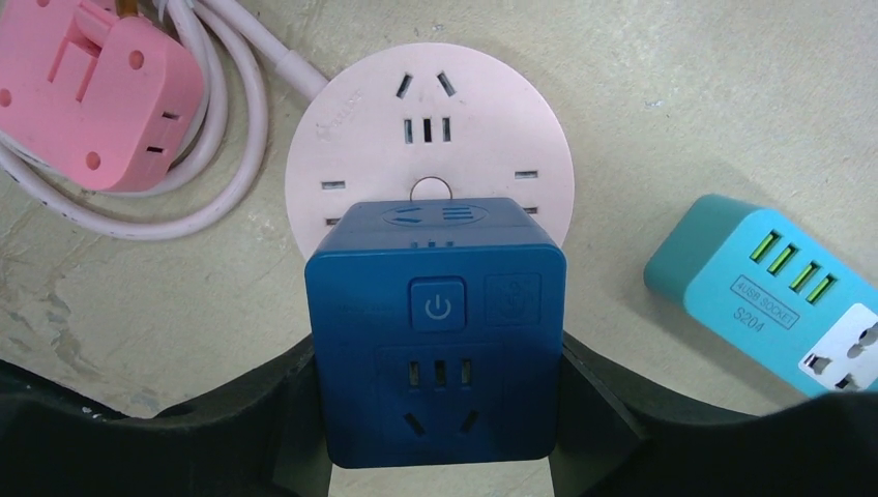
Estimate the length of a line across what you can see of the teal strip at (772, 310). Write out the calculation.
Actual size: about 4.9 cm
Endpoints: (744, 353), (819, 244)
Size in the image = sqrt((819 - 744)^2 + (353 - 244)^2) = 132 px
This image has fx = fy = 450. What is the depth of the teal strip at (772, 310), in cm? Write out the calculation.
Distance from the camera = focal length * actual size / size in the image = 450 * 4.9 / 132 = 16.7 cm
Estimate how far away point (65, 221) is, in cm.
18.0
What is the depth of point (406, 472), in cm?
22.0
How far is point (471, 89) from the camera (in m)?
0.15
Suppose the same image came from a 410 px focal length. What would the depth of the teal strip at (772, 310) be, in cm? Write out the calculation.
Distance from the camera = focal length * actual size / size in the image = 410 * 4.9 / 132 = 15.2 cm
